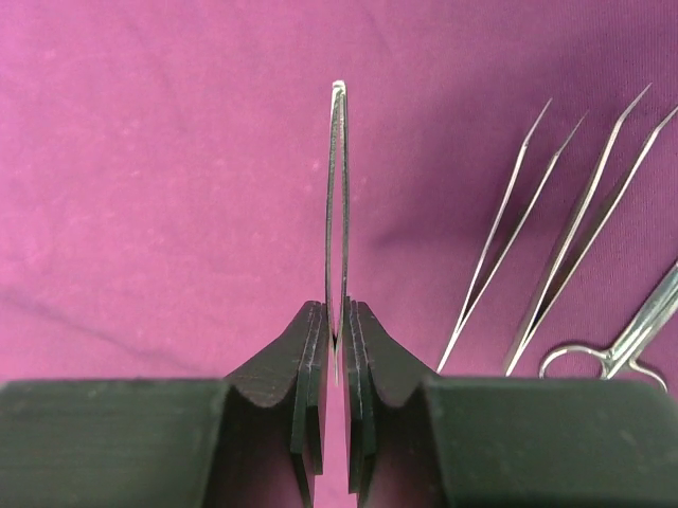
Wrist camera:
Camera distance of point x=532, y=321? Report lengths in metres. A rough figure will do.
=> 0.17 metres
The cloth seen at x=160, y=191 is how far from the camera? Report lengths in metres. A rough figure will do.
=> 0.19 metres
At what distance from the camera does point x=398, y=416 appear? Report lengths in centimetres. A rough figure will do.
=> 4 centimetres
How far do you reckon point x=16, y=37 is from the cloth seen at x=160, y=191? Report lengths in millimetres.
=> 89 millimetres
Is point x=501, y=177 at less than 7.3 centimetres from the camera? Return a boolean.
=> false
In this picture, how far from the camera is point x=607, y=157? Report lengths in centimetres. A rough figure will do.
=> 14 centimetres
